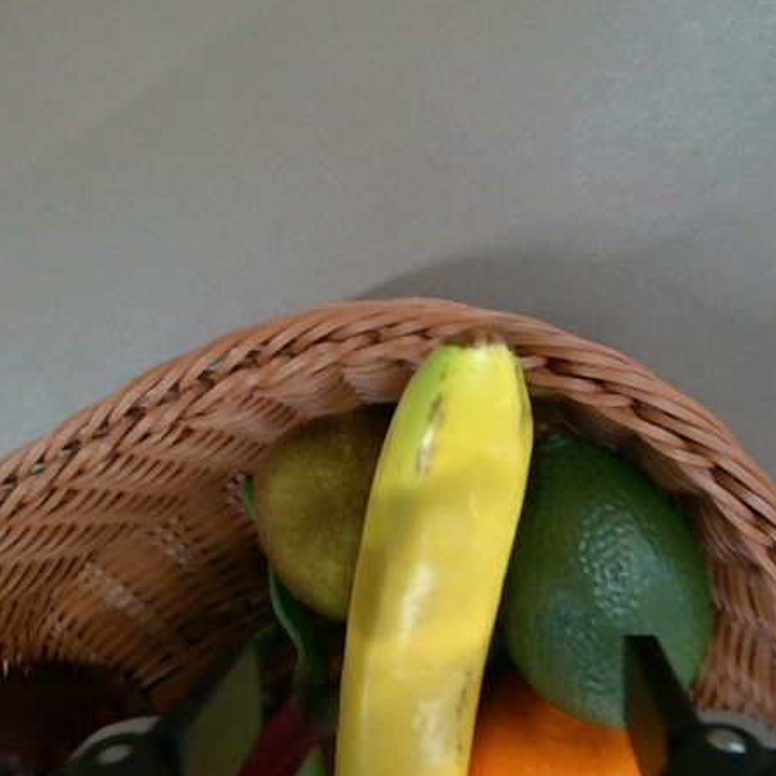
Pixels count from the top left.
Question: How far would my fingertips travel in a straight line to get to the banana at <433, 565>? (Unit: metres)
Answer: 0.024 m away.

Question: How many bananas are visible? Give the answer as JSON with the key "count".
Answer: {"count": 1}

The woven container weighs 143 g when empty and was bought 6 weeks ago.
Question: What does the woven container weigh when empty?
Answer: 143 g

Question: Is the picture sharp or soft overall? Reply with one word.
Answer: Soft

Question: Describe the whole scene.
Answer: A woven wicker basket holding several pieces of fruit or produce sits on a plain grey surface. A long yellow fruit lies over a round brownish-green one, with a dark green one and something bright orange to its right. Dark gripper parts show along the bottom edge.

